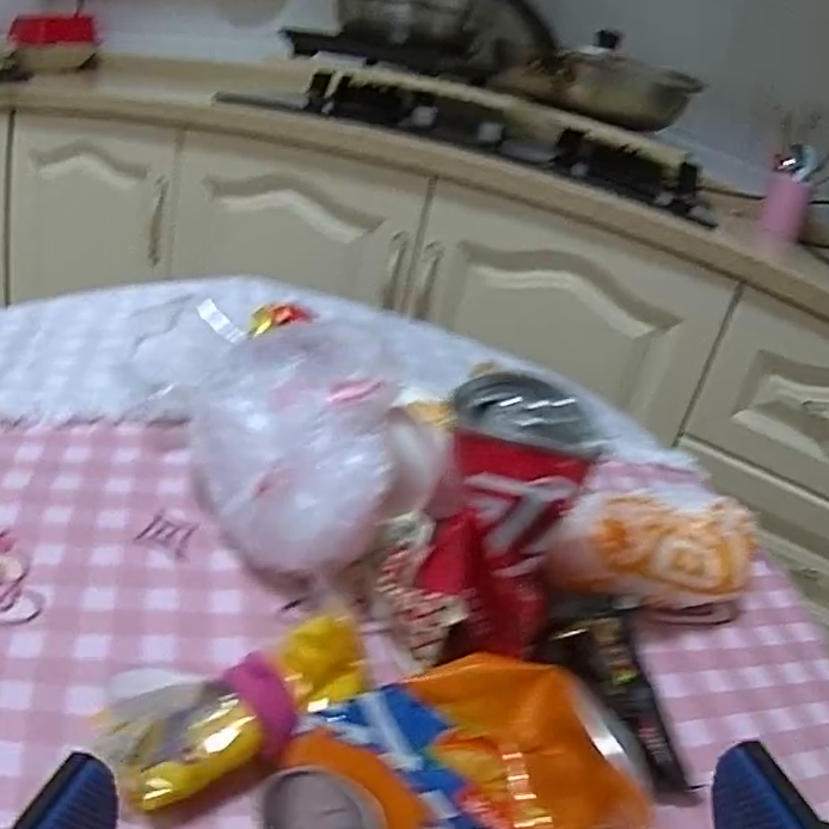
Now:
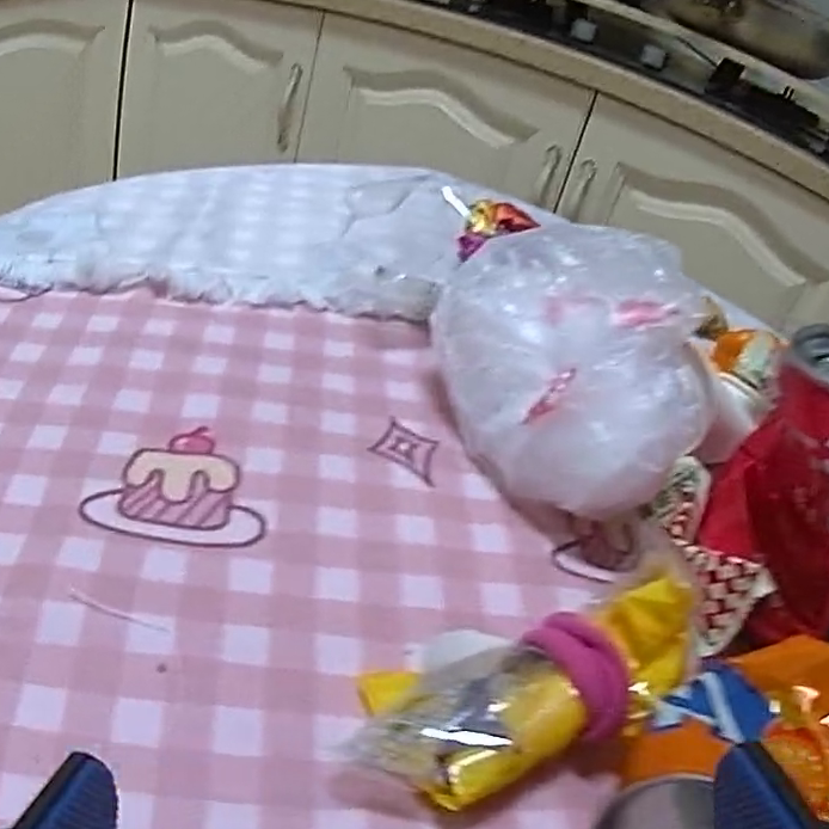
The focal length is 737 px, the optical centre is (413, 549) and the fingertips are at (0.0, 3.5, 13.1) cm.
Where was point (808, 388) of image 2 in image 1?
[462, 434]
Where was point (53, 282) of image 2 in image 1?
out of view
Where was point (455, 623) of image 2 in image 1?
[185, 671]
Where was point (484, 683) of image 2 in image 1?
[186, 714]
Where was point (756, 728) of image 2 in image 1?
[426, 739]
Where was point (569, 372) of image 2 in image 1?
[284, 452]
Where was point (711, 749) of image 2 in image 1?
[327, 750]
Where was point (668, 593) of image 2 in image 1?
[324, 626]
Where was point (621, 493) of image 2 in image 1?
[330, 550]
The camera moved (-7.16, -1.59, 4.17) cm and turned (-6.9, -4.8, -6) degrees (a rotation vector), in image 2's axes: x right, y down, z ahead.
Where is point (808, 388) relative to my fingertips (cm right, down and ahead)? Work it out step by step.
In image 1: (462, 434)
Lens distortion: too large to triangulate
Estimated depth ≈ 18.0 cm
Right of the camera ≈ 10.9 cm
Down from the camera ≈ -4.4 cm
From the fingertips = (right, down, depth) − fingertips = (10.9, -4.4, 18.0) − (0.0, 3.5, 13.1) = (10.9, -7.9, 4.9) cm
Is that point where the fingertips would close? no
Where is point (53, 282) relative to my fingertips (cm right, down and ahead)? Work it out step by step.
In image 1: out of view, so can't triangulate
Estimated depth ≈ 27.9 cm
Right of the camera ≈ -15.8 cm
Down from the camera ≈ -11.7 cm
From the fingertips = (right, down, depth) − fingertips = (-15.8, -11.7, 27.9) − (0.0, 3.5, 13.1) = (-15.8, -15.2, 14.8) cm
Is that point where the fingertips would close? no
